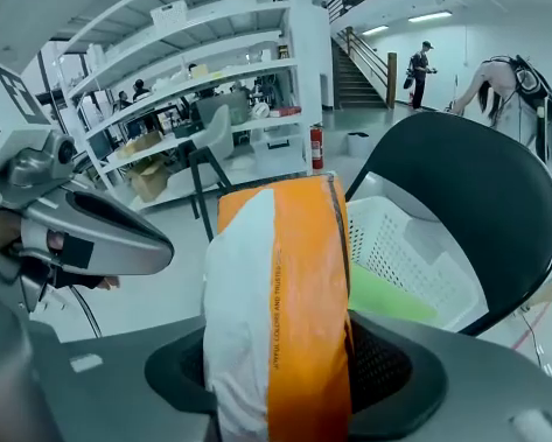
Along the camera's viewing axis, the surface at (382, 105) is 3.169 metres out.
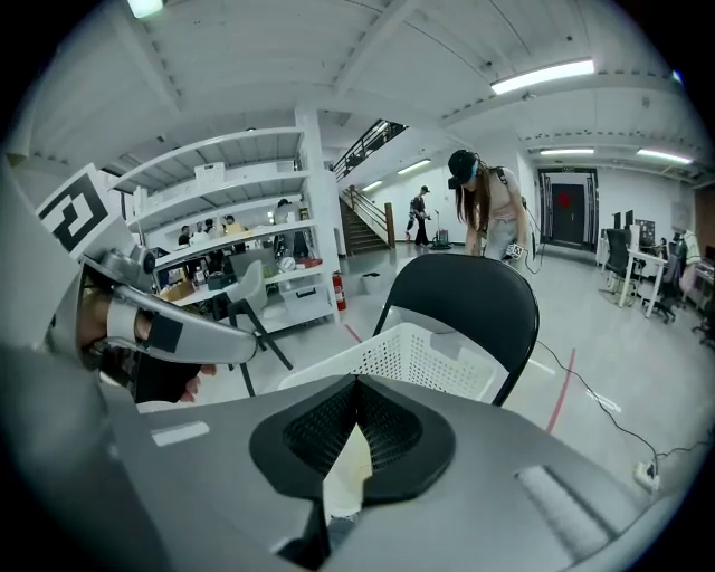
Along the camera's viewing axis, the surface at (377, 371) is 0.421 metres out.
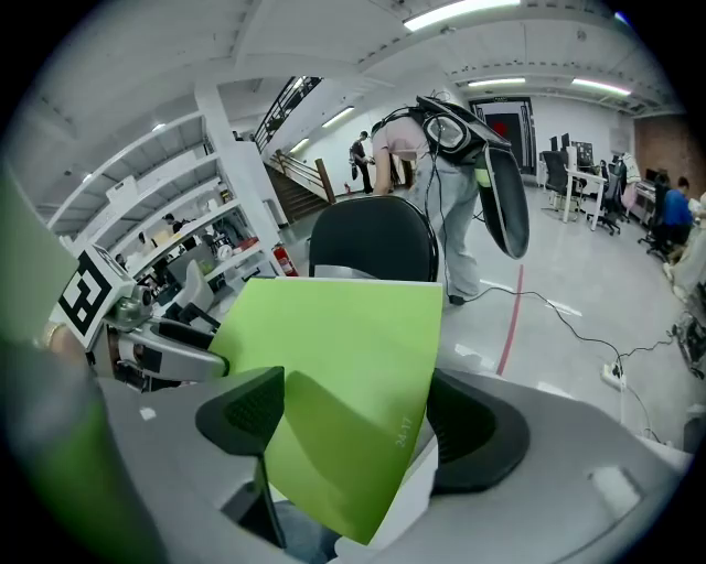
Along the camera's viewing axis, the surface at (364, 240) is 0.383 metres out.
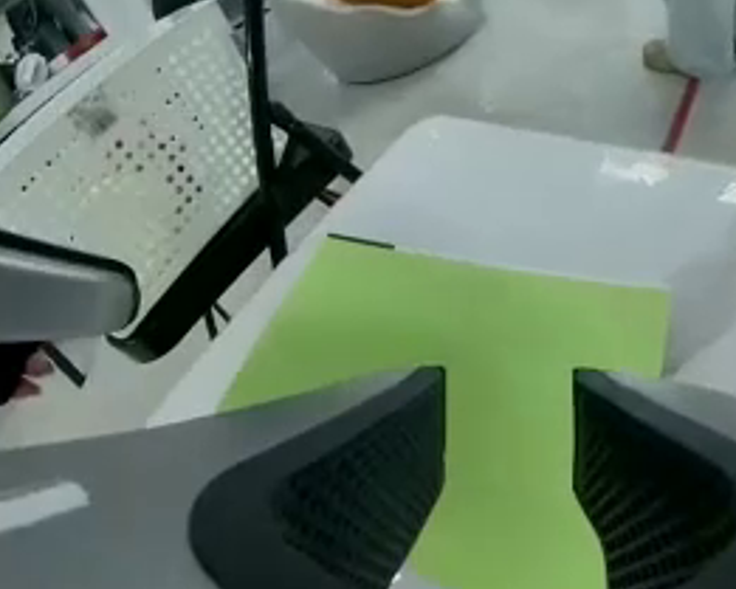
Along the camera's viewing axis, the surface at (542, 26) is 1.208 metres out.
